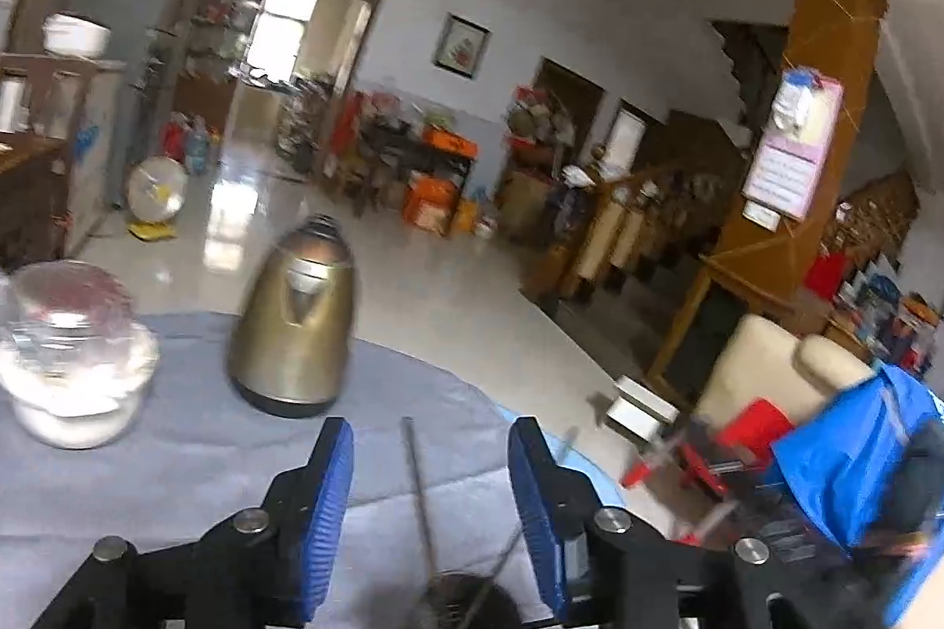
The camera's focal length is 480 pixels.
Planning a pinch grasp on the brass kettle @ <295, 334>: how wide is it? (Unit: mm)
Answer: 137mm
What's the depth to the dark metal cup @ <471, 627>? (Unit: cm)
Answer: 29.7cm
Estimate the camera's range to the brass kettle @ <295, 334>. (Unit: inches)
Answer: 20.9in
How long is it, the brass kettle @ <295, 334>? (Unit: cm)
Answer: 24.5cm
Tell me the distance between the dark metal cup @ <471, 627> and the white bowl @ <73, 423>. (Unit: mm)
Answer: 394mm
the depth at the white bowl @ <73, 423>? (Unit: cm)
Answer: 35.6cm
